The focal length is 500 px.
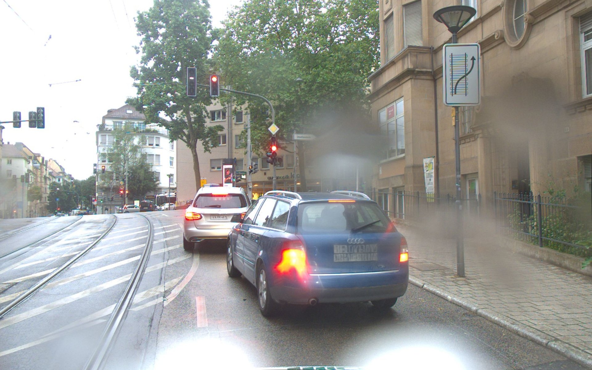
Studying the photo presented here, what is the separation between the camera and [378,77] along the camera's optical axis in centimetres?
2132

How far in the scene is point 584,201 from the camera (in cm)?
910

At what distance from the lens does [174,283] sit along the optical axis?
791cm

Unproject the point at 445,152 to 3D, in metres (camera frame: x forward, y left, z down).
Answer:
(17.76, -5.16, -1.01)

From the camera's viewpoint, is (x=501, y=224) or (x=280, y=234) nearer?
(x=280, y=234)

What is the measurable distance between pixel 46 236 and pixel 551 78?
15728mm

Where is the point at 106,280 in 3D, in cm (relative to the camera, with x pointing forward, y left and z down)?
(830, 324, 156)

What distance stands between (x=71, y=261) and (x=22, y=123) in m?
25.2

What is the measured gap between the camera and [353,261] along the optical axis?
17.7 feet

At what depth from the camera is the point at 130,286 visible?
25.0 feet

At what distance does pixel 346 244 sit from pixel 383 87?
1580 cm

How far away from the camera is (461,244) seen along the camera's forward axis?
11.8 meters

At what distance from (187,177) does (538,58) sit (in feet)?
184

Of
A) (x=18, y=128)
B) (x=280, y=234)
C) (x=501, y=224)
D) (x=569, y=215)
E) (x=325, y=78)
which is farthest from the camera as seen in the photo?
(x=325, y=78)

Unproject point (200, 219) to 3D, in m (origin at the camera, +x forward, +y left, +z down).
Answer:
(11.24, 2.27, 0.81)

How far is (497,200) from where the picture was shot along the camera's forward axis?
11.8 m

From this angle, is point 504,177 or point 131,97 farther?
point 131,97

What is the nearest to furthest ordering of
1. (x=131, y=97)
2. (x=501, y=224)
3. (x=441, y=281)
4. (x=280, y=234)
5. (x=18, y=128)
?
(x=280, y=234) < (x=441, y=281) < (x=501, y=224) < (x=18, y=128) < (x=131, y=97)

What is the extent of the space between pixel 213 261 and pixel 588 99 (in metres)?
8.98

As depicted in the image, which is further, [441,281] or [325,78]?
[325,78]

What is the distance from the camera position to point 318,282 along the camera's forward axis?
5.26m

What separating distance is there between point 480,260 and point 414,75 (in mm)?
9883

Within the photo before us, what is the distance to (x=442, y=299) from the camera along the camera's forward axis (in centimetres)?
696
